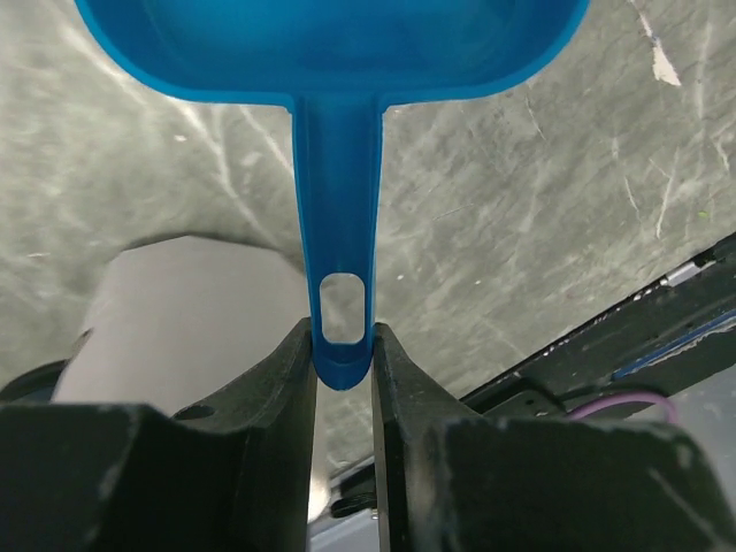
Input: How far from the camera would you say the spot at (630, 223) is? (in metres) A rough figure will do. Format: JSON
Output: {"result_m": 0.23}
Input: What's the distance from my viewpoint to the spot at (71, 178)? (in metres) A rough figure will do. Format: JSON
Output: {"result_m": 0.19}
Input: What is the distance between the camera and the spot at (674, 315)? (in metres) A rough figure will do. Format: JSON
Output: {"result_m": 0.28}
